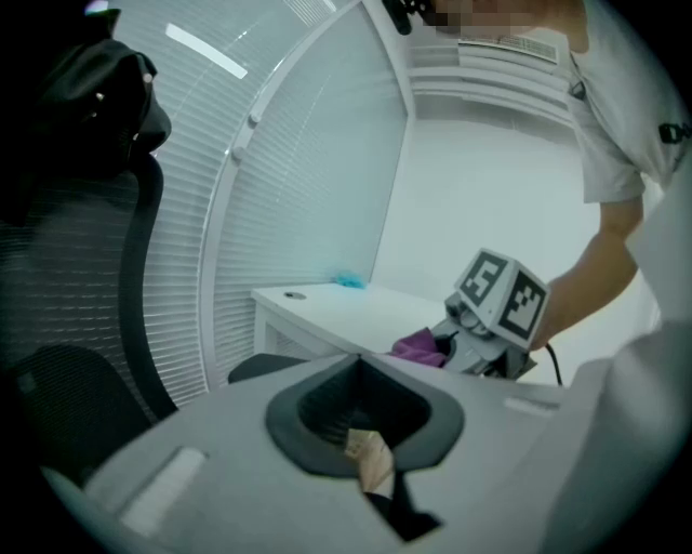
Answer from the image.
depth of pixel (251, 312)
Options: 2055 mm | 978 mm | 466 mm | 222 mm
Answer: 466 mm
how far away is pixel (389, 339) from the camera in this shot
Options: 235 mm | 167 mm | 119 mm | 331 mm
Answer: 331 mm
Where along the depth axis is pixel (465, 141), counting from the camera?
Options: 2048 mm | 1094 mm
Answer: 1094 mm
How far does pixel (363, 154) lie from the point of view of this shot?
Options: 361 mm | 3551 mm | 1657 mm | 773 mm
Answer: 773 mm
